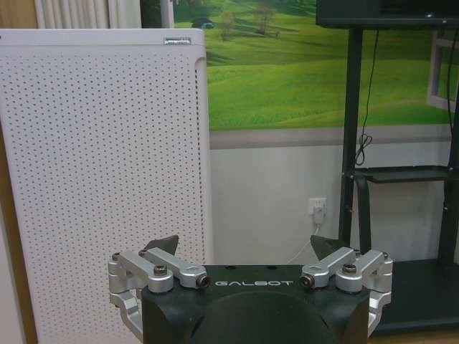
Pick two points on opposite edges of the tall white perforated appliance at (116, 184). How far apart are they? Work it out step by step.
Real size ≈ 55.0 cm
Opposite edges: (12, 187), (210, 183)
Size in pixels = √((210 − 12)² + (187 − 183)²) = 198 px
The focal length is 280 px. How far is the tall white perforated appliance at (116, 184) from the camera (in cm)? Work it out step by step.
Depth = focal length × real size ÷ size in pixels = 280 × 55.0 ÷ 198 = 77.8 cm
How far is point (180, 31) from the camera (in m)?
0.708
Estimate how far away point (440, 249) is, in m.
1.377
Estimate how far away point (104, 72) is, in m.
0.733
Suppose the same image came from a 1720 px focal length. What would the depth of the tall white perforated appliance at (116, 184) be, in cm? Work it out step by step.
Depth = focal length × real size ÷ size in pixels = 1720 × 55.0 ÷ 198 = 477.8 cm
